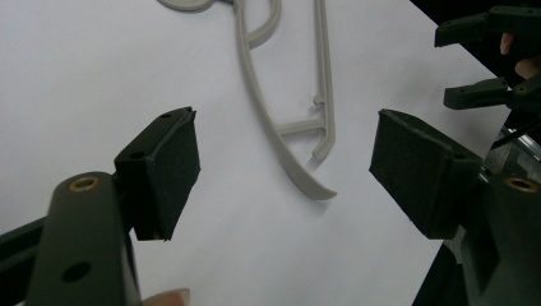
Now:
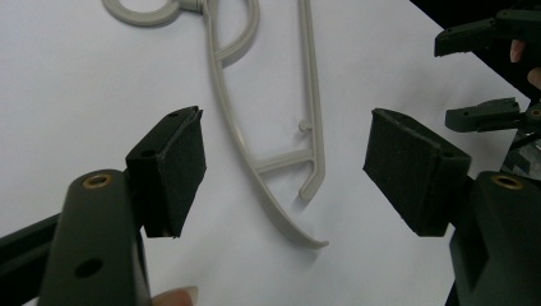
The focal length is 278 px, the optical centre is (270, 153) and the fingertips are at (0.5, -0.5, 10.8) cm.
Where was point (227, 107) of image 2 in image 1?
[254, 80]
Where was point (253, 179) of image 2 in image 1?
[275, 139]
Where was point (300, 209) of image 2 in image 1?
[314, 167]
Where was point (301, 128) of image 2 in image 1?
[315, 101]
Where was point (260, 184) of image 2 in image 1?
[282, 142]
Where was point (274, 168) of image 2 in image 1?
[294, 132]
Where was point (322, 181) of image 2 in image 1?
[333, 144]
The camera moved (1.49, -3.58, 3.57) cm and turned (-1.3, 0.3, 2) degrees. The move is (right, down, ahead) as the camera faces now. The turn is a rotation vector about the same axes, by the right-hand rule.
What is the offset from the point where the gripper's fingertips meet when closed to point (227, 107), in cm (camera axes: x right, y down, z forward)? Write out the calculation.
Same point in image 1: (254, 80)
Lens distortion: small
With the camera's turn undone = (254, 80) rotated by (1.3, -0.3, -2) degrees = (250, 74)
Disparity in y = 74 − 107 = -33 px
Pixels from centre = 74 − 153 = -79 px
Depth = (focal length × move down − pixels from centre × move ahead) / disparity = (278 × (-3.58) − (-79) × 3.57) / (-33) = (-995.24 − (-282.03)) / (-33) = -713.21 / (-33) = 21.6 cm
Right of the camera = (x − centre x) × depth / focal length = (227 − 270) × 21.6 / 278 = -3.3 cm
Down from the camera = (y − centre y) × depth / focal length = (107 − 153) × 21.6 / 278 = -3.6 cm
Offset = (right, down, depth) − fingertips = (-3.3, -3.6, 21.6) − (0.5, -0.5, 10.8) = (-3.8, -3.1, 10.8) cm
Would the fingertips close on that exact spot? no
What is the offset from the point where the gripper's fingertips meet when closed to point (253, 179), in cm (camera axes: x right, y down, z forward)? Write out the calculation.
Same point in image 1: (275, 139)
Lens distortion: small
With the camera's turn undone = (275, 139) rotated by (1.3, -0.3, -2) degrees = (273, 133)
Disparity in y = 133 − 179 = -46 px
Pixels from centre = 133 − 153 = -20 px
Depth = (focal length × move down − pixels from centre × move ahead) / disparity = (278 × (-3.58) − (-20) × 3.57) / (-46) = (-995.24 − (-71.4)) / (-46) = -923.84 / (-46) = 20.1 cm
Right of the camera = (x − centre x) × depth / focal length = (253 − 270) × 20.1 / 278 = -1.2 cm
Down from the camera = (y − centre y) × depth / focal length = (179 − 153) × 20.1 / 278 = 1.9 cm
Offset = (right, down, depth) − fingertips = (-1.2, 1.9, 20.1) − (0.5, -0.5, 10.8) = (-1.7, 2.4, 9.3) cm
Would the fingertips close on that exact spot? no
